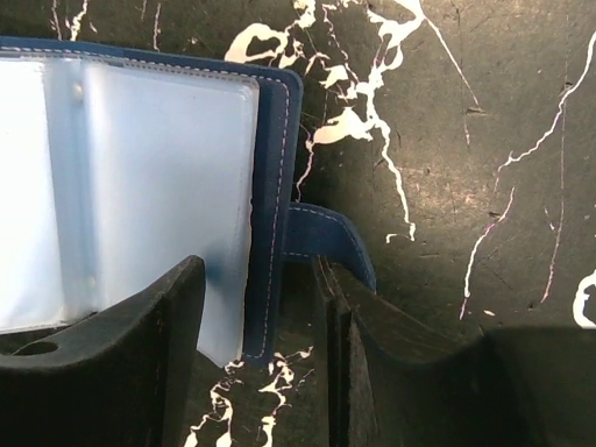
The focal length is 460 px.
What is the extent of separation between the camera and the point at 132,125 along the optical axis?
0.139 m

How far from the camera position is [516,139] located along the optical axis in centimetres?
14.9

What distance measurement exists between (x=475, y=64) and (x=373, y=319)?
9.3cm

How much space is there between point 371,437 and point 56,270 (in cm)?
13.1

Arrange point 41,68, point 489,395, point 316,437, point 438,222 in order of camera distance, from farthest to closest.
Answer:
point 316,437
point 438,222
point 41,68
point 489,395

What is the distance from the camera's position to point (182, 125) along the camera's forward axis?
0.435 ft

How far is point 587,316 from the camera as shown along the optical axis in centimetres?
17.4

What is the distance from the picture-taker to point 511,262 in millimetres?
167

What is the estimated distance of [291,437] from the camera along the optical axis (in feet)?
0.682

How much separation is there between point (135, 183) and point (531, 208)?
13.3cm

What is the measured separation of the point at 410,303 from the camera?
17.6 cm

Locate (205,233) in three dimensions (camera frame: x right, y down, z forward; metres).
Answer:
(-0.029, 0.003, 0.144)

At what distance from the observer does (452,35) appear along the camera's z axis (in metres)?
0.138

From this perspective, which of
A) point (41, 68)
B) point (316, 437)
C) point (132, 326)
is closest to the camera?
point (132, 326)

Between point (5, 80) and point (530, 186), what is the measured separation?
16.8 cm

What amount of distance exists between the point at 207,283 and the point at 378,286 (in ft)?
0.212

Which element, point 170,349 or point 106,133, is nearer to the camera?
point 170,349

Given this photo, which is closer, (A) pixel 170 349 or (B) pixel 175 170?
(A) pixel 170 349

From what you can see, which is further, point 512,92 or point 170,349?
point 512,92

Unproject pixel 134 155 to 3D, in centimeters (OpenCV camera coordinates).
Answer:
(-5.2, -2.2, 14.2)

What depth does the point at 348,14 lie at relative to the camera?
0.450ft

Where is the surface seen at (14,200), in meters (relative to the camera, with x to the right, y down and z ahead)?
(-0.091, -0.007, 0.143)
